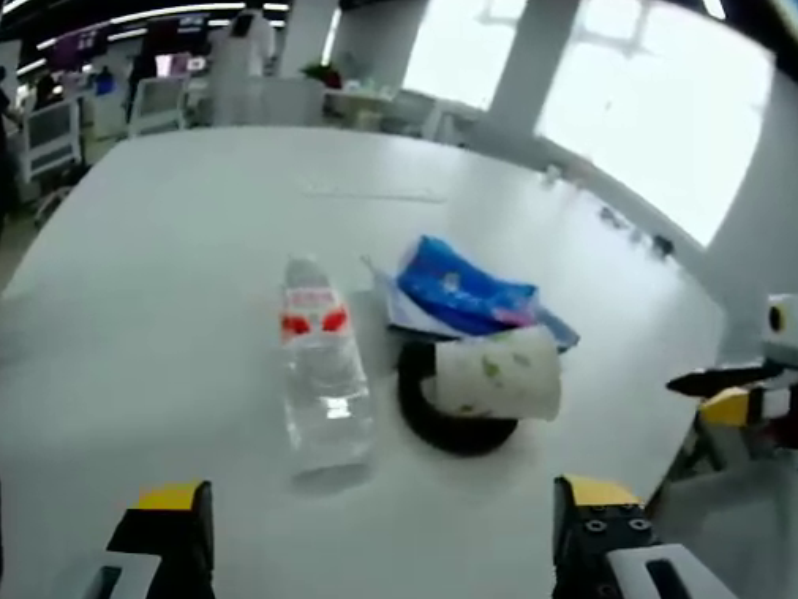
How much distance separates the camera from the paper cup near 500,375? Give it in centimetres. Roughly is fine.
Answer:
Depth: 20 cm.
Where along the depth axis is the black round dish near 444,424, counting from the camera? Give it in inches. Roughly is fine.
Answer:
I'd estimate 9 in.
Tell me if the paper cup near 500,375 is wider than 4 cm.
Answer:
Yep.
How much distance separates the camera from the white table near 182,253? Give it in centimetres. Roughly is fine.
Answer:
It's roughly 32 cm from the lens.
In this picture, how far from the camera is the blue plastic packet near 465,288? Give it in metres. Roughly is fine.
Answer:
Close to 0.32 m.
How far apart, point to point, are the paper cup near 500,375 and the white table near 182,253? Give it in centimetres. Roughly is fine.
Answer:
Around 34 cm.
